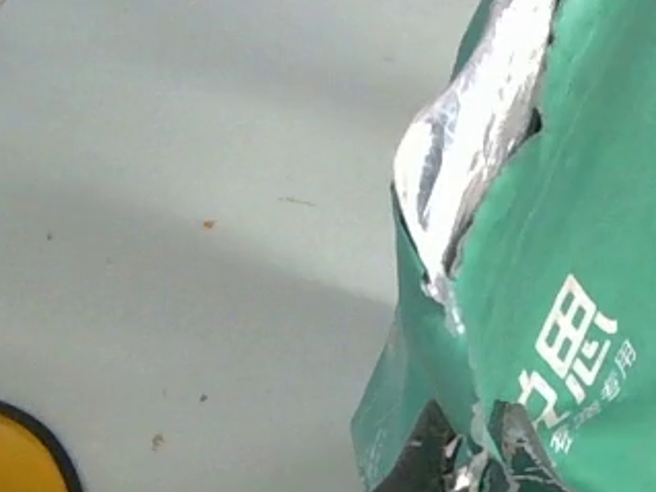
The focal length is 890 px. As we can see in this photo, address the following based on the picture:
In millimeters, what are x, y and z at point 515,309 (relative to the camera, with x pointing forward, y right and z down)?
(147, 32, 11)

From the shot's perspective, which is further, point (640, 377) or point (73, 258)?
point (73, 258)

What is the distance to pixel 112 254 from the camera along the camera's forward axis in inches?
23.73

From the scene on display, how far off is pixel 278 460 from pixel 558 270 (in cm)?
36.2

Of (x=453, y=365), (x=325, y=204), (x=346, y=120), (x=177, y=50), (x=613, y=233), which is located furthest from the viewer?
(x=177, y=50)

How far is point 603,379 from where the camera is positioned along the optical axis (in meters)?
0.17

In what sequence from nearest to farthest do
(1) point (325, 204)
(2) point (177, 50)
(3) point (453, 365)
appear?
(3) point (453, 365) → (1) point (325, 204) → (2) point (177, 50)

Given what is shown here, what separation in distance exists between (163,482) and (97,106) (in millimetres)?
306

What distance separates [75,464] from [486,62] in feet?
1.46

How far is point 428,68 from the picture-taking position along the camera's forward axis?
65.1 cm

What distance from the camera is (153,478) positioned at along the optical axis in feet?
1.65

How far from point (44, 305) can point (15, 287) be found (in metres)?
0.03

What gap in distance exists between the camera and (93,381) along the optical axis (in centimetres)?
54.7

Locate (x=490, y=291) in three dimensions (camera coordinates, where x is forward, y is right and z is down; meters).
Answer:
(0.138, 0.026, 0.007)

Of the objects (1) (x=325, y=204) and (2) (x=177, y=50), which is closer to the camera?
(1) (x=325, y=204)

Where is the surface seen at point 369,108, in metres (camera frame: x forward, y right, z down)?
(0.639, 0.031, -0.097)

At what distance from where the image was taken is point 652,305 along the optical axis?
179mm

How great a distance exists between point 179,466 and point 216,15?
37.4 centimetres

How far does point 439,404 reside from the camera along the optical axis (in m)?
0.12

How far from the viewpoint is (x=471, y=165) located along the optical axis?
0.411 feet

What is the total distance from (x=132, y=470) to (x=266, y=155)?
232mm

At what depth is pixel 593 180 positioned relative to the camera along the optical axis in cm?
16.4

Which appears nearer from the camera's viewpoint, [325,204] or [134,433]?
[134,433]
